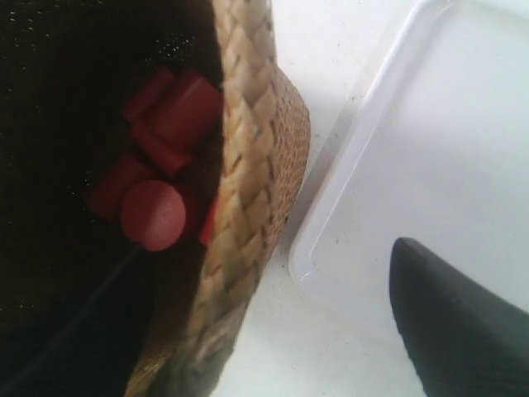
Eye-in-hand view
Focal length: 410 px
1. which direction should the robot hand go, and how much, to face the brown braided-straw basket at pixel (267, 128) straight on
That's 0.1 inches right and 2.0 inches up.
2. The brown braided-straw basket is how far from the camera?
I'd estimate 3.7 inches.
